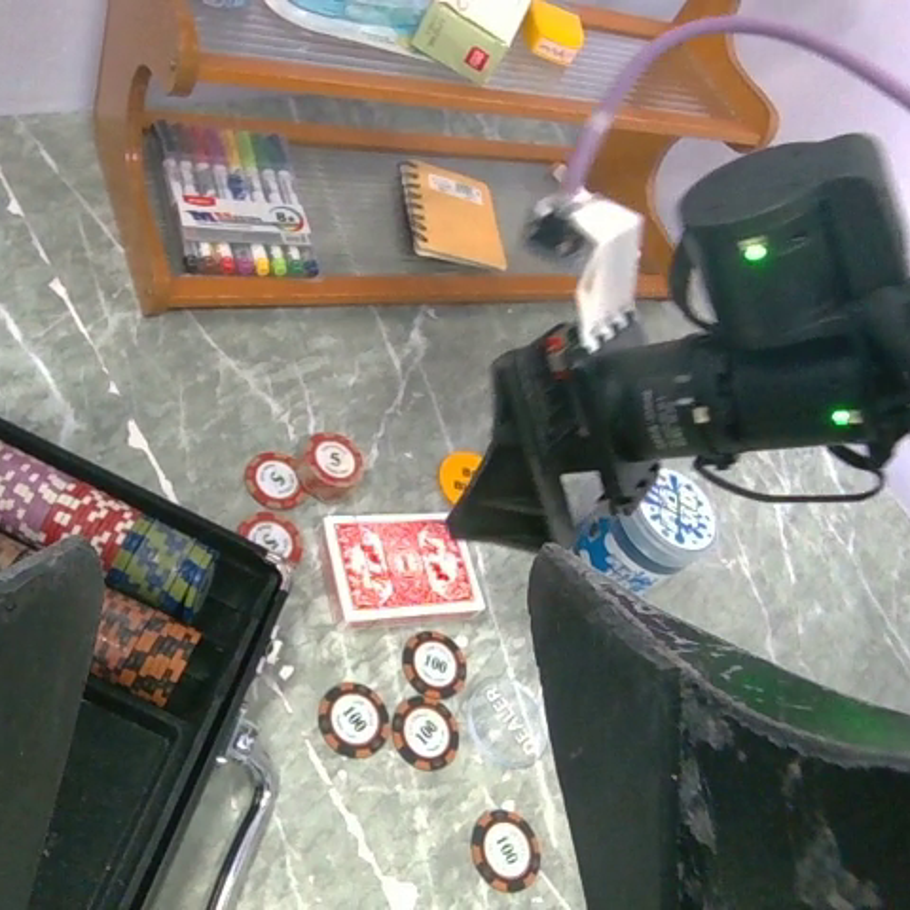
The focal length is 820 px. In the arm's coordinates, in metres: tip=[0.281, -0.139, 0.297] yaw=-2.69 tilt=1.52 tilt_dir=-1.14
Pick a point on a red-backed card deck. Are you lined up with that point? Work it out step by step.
Red-backed card deck: at (400, 569)
Spot straight below the gripper: (125, 839)
Error right in the picture ≈ 0.133 m
Error up in the picture ≈ 0.157 m
Picture right, in the arm's axes = (cos(yaw), sin(yaw)) = (cos(-2.69), sin(-2.69)) = (-0.900, -0.436)
Picture up, in the arm's axes = (-sin(yaw), cos(yaw)) = (0.436, -0.900)
Move = error right × picture right + error up × picture up = 0.133 × (-0.900, -0.436) + 0.157 × (0.436, -0.900) = (-0.051, -0.199) m
Goal = tip + move = (0.281, -0.139) + (-0.051, -0.199) = (0.230, -0.338) m
Distance to move = √((-0.051)² + (-0.199)²) = 0.205 m
Lined up (within 0.02 m)? 0.205 ≥ 0.02, so no
